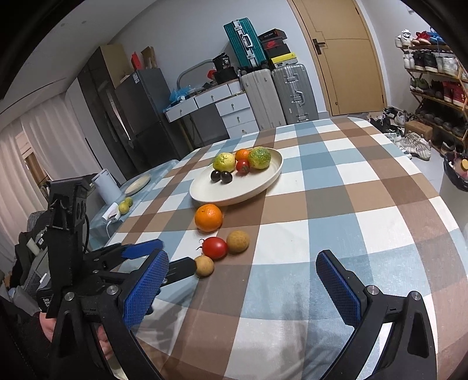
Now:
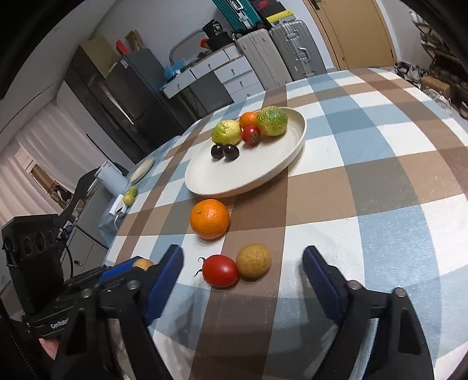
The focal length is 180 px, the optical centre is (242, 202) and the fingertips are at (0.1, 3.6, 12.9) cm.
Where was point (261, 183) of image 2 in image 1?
[246, 198]
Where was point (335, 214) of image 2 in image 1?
[294, 218]
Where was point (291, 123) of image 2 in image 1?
[273, 160]
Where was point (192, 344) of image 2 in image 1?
[185, 305]
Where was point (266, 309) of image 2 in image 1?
[244, 272]
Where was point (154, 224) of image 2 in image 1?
[157, 224]
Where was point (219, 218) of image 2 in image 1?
[216, 216]
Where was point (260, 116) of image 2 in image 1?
[251, 153]
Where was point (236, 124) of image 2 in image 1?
[232, 157]
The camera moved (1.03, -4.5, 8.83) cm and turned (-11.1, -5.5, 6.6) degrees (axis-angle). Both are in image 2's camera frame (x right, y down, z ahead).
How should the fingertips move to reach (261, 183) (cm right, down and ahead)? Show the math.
Same point in image 1: (246, 198)
Lens distortion: small
Corrected for the turn = (246, 198) rotated by (11.1, 5.5, -6.6) degrees = (261, 161)
Shift in y = 161 - 183 = -22 px
Pixels from centre = 161 - 202 = -41 px
Depth = (focal length × move down - pixels from centre × move ahead) / shift = (180 × (-4.5) - (-41) × 8.83) / (-22) = (-810 - (-362.03)) / (-22) = -447.97 / (-22) = 20.4 cm
Right of the camera = (x - centre x) × depth / focal length = (261 - 242) × 20.4 / 180 = 2.2 cm
Down from the camera = (y - centre y) × depth / focal length = (183 - 202) × 20.4 / 180 = -2.2 cm
From the fingertips = (right, down, depth) - fingertips = (2.2, -2.2, 20.4) - (0.1, 3.6, 12.9) = (2.1, -5.8, 7.5) cm
Between the fingers? no
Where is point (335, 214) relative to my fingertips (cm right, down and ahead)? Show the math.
Same point in image 1: (294, 218)
Lens distortion: significant, but it mostly cancels in the depth
Corrected for the turn = (294, 218) rotated by (11.1, 5.5, -6.6) degrees = (313, 176)
Shift in y = 176 - 214 = -38 px
Pixels from centre = 176 - 202 = -26 px
Depth = (focal length × move down - pixels from centre × move ahead) / shift = (180 × (-4.5) - (-26) × 8.83) / (-38) = (-810 - (-229.58)) / (-38) = -580.42 / (-38) = 15.3 cm
Right of the camera ≈ 8.7 cm
Down from the camera ≈ 1.1 cm
From the fingertips = (right, down, depth) - fingertips = (8.7, 1.1, 15.3) - (0.1, 3.6, 12.9) = (8.6, -2.5, 2.4) cm
Between the fingers? no
